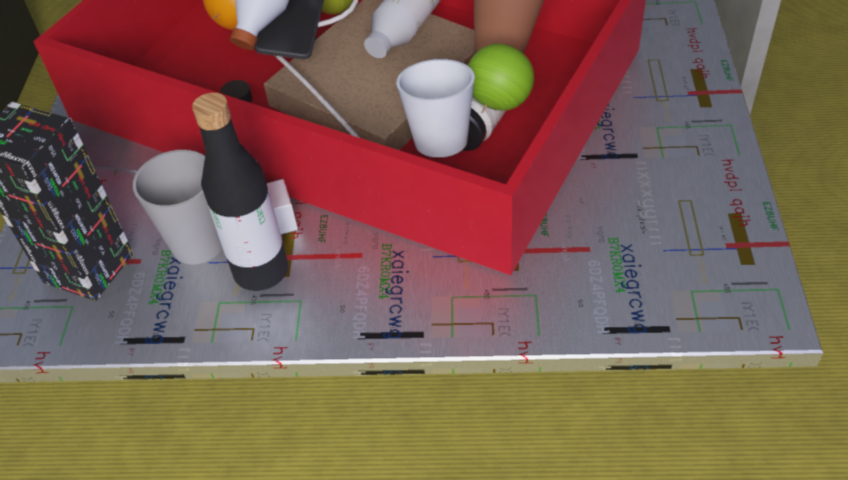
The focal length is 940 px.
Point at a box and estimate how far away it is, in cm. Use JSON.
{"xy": [58, 203], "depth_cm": 89.1}
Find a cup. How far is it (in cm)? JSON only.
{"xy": [439, 116], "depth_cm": 97.1}
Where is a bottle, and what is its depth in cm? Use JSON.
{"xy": [396, 24], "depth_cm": 112.4}
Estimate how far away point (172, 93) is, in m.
1.026
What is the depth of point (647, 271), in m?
0.968
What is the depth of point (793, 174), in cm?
212.1
